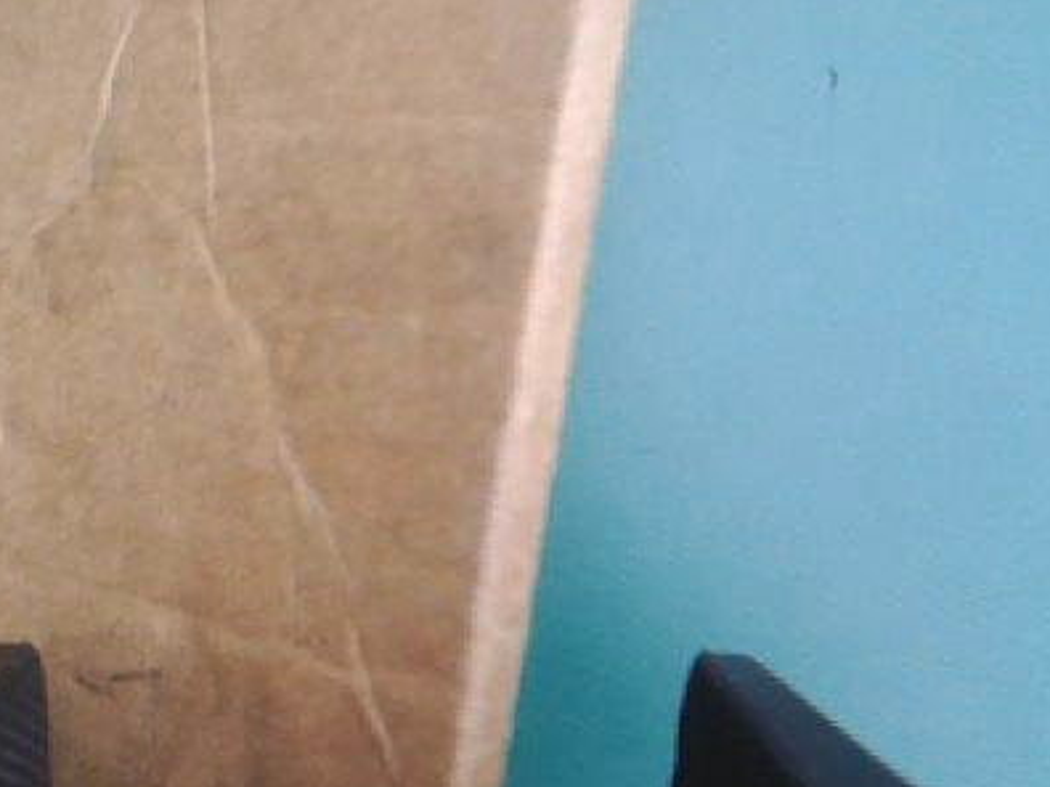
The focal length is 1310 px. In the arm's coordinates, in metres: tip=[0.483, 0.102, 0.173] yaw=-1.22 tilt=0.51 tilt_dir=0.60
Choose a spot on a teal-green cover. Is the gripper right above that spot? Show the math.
Teal-green cover: at (881, 221)
Going straight down, the gripper lands at: (361, 740)
Gap right in the image ≈ 0.071 m
Gap up in the image ≈ 0.073 m
Image right, in the arm's axes = (cos(yaw), sin(yaw)) = (cos(-1.22), sin(-1.22)) = (0.344, -0.939)
Image up, in the arm's axes = (-sin(yaw), cos(yaw)) = (0.939, 0.344)
Move = gap right × image right + gap up × image up = 0.071 × (0.344, -0.939) + 0.073 × (0.939, 0.344) = (0.093, -0.042) m
New position = tip + move = (0.483, 0.102) + (0.093, -0.042) = (0.576, 0.060) m
Length of the move = √(0.093² + (-0.042)²) = 0.102 m
Lined up (within 0.02 m)? 0.102 ≥ 0.02, so no
